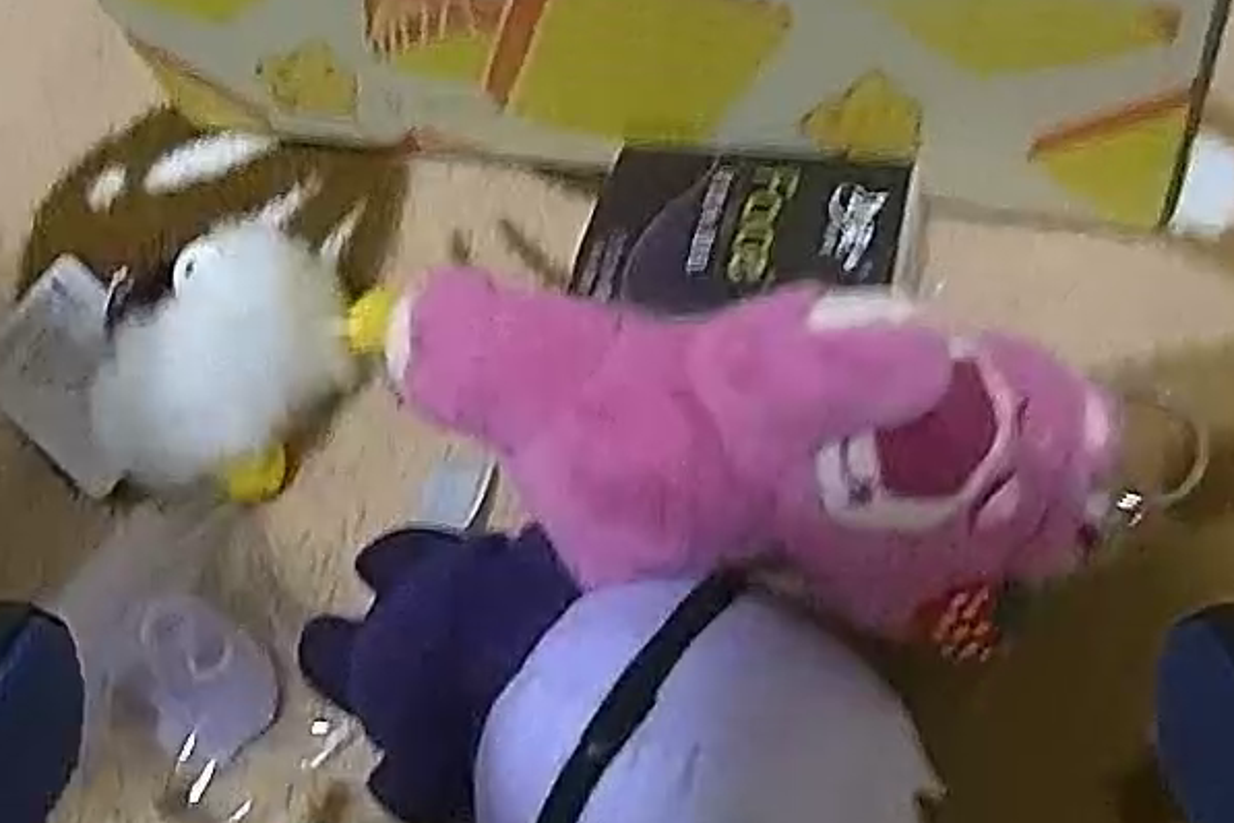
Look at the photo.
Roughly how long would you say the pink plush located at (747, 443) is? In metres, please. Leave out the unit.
0.117
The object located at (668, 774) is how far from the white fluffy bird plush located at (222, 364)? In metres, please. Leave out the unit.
0.125
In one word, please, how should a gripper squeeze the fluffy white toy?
Gently
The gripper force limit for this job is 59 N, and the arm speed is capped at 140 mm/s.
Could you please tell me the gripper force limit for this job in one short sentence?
The gripper force limit for this job is 59 N.
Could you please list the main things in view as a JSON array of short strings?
["pink plush toy", "white fluffy toy with yellow feet", "black box with printed text", "dark purple object with rounded lobes", "rounded pale lavender object with a black band", "clear plastic item", "yellow and grey patterned item"]
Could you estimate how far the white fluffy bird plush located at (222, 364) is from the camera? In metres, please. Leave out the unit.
0.245
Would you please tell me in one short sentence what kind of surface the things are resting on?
They are resting on a light brown, wood-look surface.
